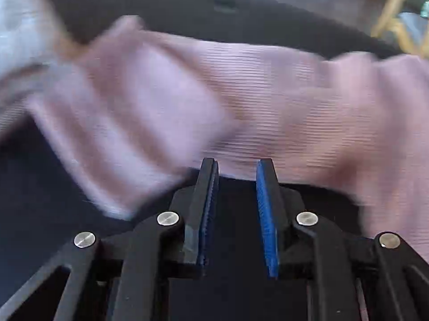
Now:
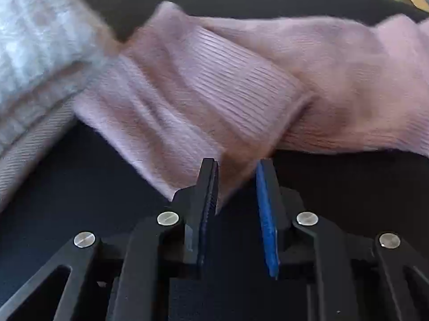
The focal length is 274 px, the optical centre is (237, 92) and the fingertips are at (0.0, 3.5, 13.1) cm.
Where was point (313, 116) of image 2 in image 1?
[240, 143]
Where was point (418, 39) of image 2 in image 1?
[374, 77]
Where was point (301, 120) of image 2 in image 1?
[227, 146]
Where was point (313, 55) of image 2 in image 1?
[255, 83]
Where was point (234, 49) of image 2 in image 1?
[178, 68]
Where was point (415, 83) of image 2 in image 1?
[357, 121]
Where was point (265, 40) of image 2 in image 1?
[211, 63]
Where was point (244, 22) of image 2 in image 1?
[197, 43]
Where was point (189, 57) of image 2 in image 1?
[135, 72]
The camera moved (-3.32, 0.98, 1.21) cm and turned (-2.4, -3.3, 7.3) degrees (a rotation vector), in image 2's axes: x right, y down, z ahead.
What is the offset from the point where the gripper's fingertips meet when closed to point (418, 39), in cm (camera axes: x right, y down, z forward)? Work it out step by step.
Same point in image 1: (374, 77)
Lens distortion: too large to triangulate
Depth ≈ 19.6 cm
Right of the camera ≈ 15.7 cm
Down from the camera ≈ -4.6 cm
Offset = (right, down, depth) - fingertips = (15.7, -4.6, 19.6) - (0.0, 3.5, 13.1) = (15.7, -8.1, 6.5) cm
Would the fingertips close on that exact spot? no
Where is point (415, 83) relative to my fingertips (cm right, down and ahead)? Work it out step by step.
Same point in image 1: (357, 121)
Lens distortion: too large to triangulate
Depth ≈ 17.0 cm
Right of the camera ≈ 13.1 cm
Down from the camera ≈ -0.7 cm
Offset = (right, down, depth) - fingertips = (13.1, -0.7, 17.0) - (0.0, 3.5, 13.1) = (13.1, -4.2, 3.9) cm
Would the fingertips close on that exact spot? no
